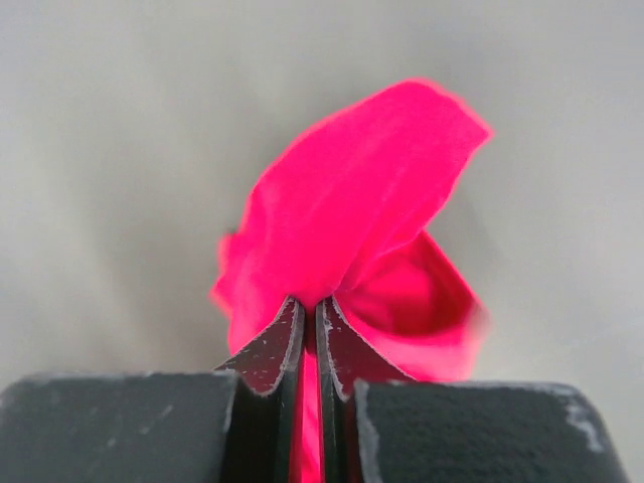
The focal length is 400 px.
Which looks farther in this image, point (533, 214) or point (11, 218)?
point (11, 218)

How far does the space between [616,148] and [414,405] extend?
0.272 meters

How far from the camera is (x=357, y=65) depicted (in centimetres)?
24.6

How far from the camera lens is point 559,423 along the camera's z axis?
32mm

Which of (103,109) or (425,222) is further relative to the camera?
(103,109)

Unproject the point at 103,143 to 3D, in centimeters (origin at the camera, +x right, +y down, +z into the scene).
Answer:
(-15.4, -7.2, 27.5)

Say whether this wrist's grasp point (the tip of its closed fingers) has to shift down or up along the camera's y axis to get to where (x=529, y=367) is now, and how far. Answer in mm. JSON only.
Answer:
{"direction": "down", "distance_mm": 61}

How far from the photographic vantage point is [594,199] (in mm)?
239

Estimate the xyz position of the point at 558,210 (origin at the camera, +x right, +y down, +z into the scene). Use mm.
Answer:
(147, -21, 243)

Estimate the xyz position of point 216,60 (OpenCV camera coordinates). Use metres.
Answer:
(-0.069, -0.121, 0.257)

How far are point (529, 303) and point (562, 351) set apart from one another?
39mm

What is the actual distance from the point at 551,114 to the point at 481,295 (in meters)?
0.119

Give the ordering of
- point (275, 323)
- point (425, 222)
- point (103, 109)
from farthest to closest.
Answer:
1. point (103, 109)
2. point (425, 222)
3. point (275, 323)

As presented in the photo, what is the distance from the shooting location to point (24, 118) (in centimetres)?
28.0

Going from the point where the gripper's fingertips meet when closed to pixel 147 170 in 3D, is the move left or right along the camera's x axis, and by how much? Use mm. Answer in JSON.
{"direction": "left", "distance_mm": 118}

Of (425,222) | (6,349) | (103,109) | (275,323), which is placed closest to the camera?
(275,323)

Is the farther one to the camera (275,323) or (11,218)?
(11,218)

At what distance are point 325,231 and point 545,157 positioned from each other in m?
0.171

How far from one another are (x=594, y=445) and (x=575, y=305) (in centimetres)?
26.1

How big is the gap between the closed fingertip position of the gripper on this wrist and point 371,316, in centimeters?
8.8

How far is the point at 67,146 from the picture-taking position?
279 millimetres

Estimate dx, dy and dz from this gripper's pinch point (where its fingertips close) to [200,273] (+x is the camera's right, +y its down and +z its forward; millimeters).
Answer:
(-82, 0, 130)

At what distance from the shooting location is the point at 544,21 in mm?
229

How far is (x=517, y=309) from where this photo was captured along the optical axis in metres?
0.254

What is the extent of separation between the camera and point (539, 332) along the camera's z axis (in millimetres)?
255

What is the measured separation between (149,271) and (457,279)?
21.4 cm

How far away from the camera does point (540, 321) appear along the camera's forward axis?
254mm
